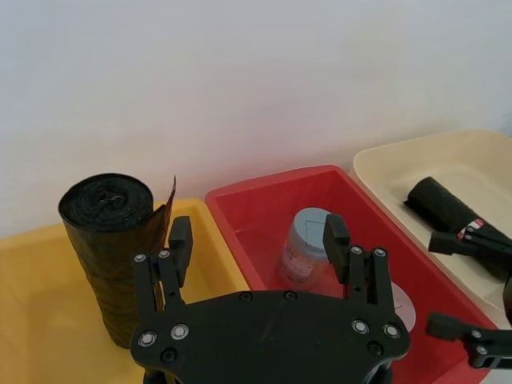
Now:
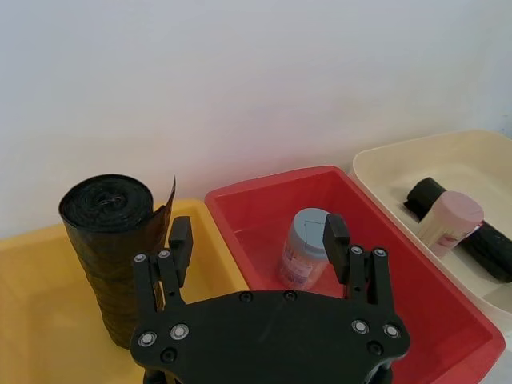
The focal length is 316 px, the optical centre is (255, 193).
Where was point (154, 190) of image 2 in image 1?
[154, 189]
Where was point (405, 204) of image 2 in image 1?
[405, 203]
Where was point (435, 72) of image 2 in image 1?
[435, 71]
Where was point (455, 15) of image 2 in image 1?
[456, 14]
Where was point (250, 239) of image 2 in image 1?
[250, 238]
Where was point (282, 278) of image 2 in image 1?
[283, 277]
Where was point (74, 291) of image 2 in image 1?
[73, 291]
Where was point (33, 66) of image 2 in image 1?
[32, 65]
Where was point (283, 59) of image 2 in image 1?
[284, 58]
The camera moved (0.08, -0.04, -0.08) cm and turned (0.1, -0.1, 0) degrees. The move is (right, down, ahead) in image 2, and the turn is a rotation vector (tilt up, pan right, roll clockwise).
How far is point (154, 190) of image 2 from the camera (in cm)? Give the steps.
Match in image 1: (154, 189)
Lens distortion: small
Without the rotation = (154, 189) rotated by (-0.1, 0.1, 0) degrees = (155, 190)
Parallax in x = 155 - 154 = 1 px, too small to triangulate
Depth ≈ 34.7 cm
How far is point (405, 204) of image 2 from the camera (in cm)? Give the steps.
Match in image 1: (405, 203)
Lens distortion: small
Without the rotation = (405, 203) rotated by (-0.1, 0.1, 0) degrees = (406, 204)
Parallax in x = 406 - 405 = 1 px, too small to triangulate
Depth ≈ 51.5 cm
